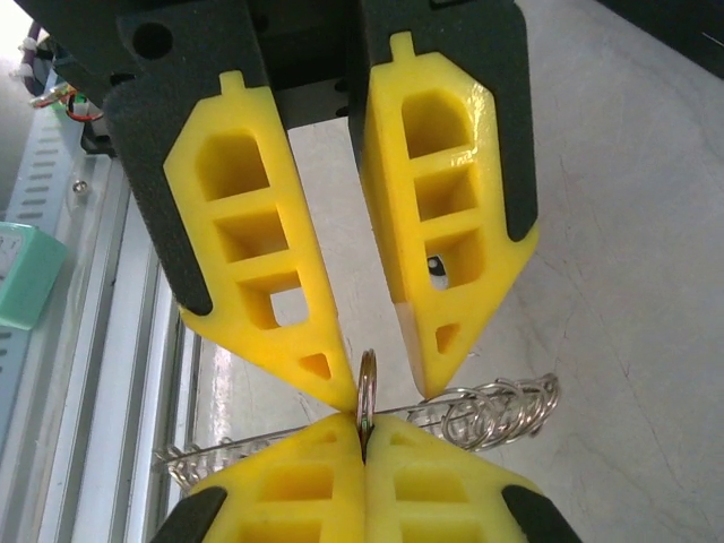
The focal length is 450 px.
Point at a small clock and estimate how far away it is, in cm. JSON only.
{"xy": [31, 255], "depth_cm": 27.1}
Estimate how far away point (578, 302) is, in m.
0.275
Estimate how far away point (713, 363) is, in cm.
25.8
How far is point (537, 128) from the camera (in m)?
0.325
